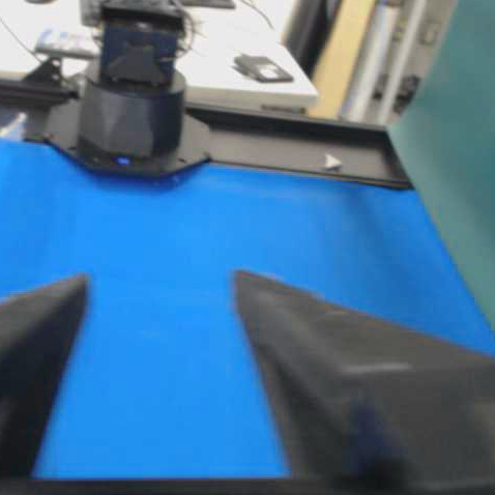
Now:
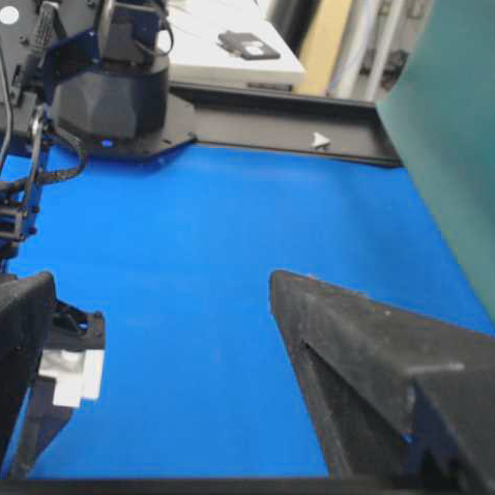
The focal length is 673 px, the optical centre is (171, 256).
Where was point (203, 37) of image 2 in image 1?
[219, 60]
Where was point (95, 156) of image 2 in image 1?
[112, 174]
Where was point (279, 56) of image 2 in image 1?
[292, 79]
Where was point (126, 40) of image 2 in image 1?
[146, 62]
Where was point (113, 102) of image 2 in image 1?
[131, 121]
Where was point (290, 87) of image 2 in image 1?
[303, 110]
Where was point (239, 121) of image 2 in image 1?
[253, 142]
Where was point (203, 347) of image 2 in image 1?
[214, 360]
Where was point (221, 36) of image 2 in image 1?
[236, 59]
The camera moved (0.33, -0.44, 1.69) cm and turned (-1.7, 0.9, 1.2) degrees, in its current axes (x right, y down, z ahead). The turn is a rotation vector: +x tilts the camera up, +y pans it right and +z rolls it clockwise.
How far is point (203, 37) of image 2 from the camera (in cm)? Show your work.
Same point in image 1: (219, 60)
Lens distortion: small
Corrected for the turn = (219, 60) rotated by (1.7, -0.9, -1.2) degrees = (204, 37)
Parallax in x = 204 - 203 = 1 px, too small to triangulate
Estimated depth ≈ 119.1 cm
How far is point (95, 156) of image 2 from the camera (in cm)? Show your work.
Same point in image 1: (112, 174)
Lens distortion: small
Corrected for the turn = (112, 174) rotated by (1.7, -0.9, -1.2) degrees = (99, 155)
Parallax in x = 99 - 95 = 4 px, too small to triangulate
Estimated depth ≈ 72.5 cm
